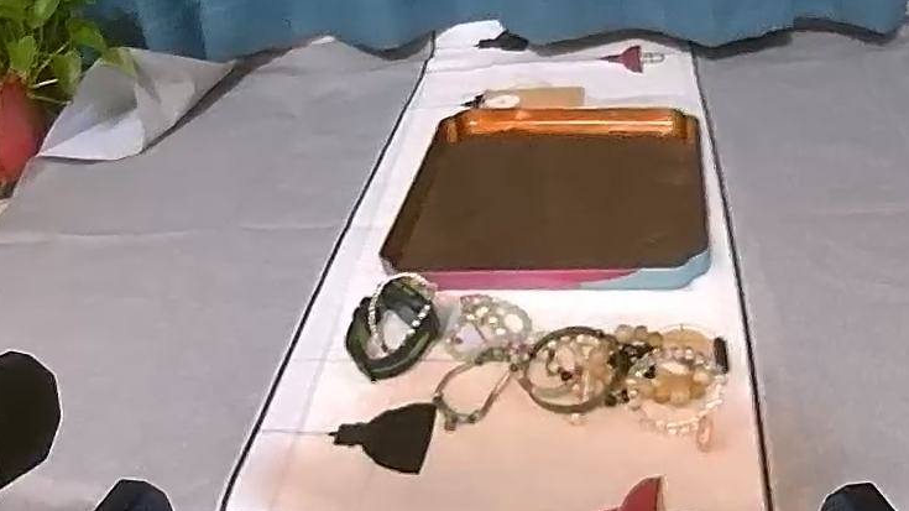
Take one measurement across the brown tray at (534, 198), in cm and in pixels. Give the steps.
Real size ≈ 25.8 cm
Edge pixels: (407, 197), (705, 197)
Size in the image = 705 − 407 = 298 px
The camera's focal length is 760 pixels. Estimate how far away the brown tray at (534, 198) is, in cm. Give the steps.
Depth = focal length × real size / size in the image = 760 × 25.8 / 298 = 65.8 cm
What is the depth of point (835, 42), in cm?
83.1
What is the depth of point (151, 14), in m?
0.899
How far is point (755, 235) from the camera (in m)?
0.571
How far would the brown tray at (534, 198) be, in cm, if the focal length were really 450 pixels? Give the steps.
Depth = focal length × real size / size in the image = 450 × 25.8 / 298 = 39.0 cm
